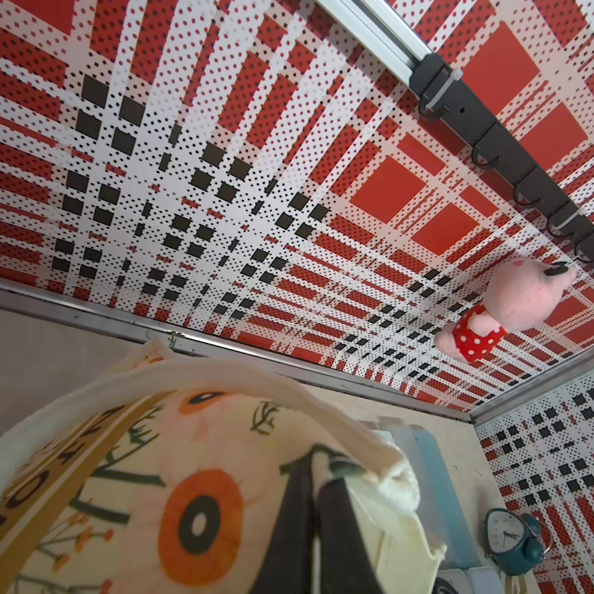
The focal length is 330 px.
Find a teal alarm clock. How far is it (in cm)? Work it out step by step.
Location: (518, 545)
Edge pixels: (490, 556), (535, 518)
Size in the image = sqrt((535 - 490)^2 + (556 - 518)^2) = 59 px
Physical size ≈ 10.8 cm
Distance = focal length * physical size / size in the image = 330 * 10.8 / 59 = 60.4 cm
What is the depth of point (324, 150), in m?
0.365
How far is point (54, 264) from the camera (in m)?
0.434
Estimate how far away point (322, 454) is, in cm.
9.6
